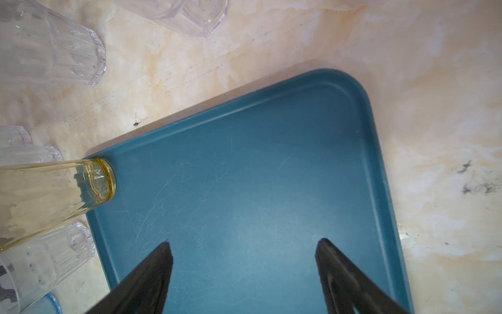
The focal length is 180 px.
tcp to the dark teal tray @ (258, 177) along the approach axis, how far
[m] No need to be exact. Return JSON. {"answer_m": 0.09}
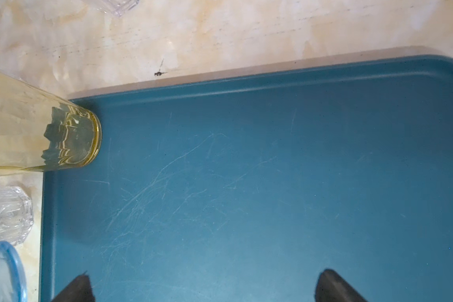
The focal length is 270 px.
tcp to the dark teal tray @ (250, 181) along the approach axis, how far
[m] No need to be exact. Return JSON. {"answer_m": 0.12}
